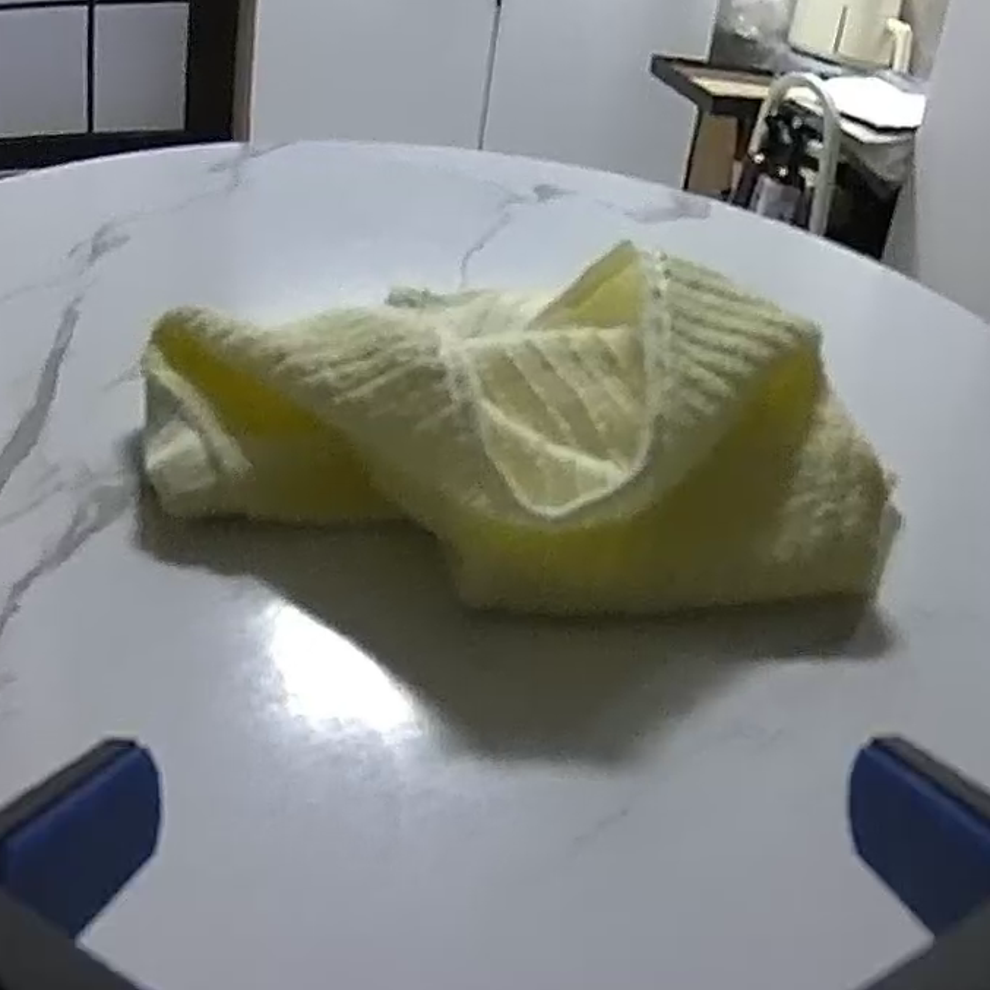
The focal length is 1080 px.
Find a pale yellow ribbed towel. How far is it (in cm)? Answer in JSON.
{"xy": [582, 487], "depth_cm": 24.8}
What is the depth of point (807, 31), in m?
2.137
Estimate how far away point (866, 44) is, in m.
2.076
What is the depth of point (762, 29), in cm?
222.7
